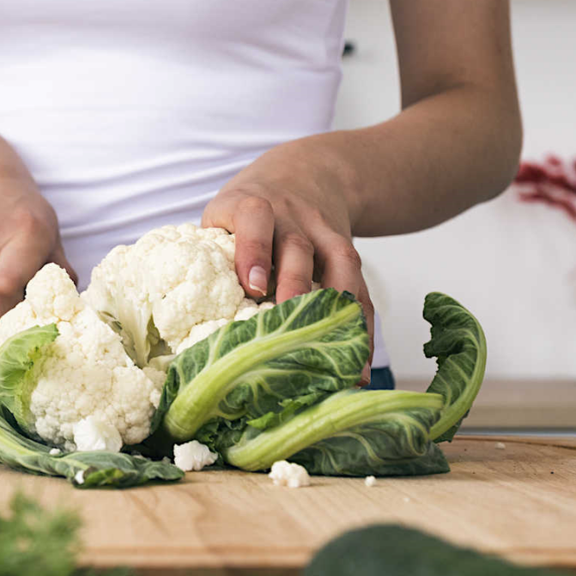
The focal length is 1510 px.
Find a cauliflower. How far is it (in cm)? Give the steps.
Location: (116, 335)
Endpoints: (17, 417), (233, 239)
Size in pixels = √((233 − 17)² + (417 − 239)²) = 280 px
Real size ≈ 17.4 cm
Distance from the camera = focal length × real size ÷ size in pixels = 1510 × 17.4 ÷ 280 = 93.8 cm
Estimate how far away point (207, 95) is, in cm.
107.1
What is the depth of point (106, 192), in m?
1.061
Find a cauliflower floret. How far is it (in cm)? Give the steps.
Location: (81, 367)
Endpoints: (29, 282), (128, 443)
Size in pixels = √((128 − 29)² + (443 − 282)²) = 189 px
Real size ≈ 11.6 cm
Distance from the camera = focal length × real size ÷ size in pixels = 1510 × 11.6 ÷ 189 = 92.7 cm
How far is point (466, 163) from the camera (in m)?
1.078
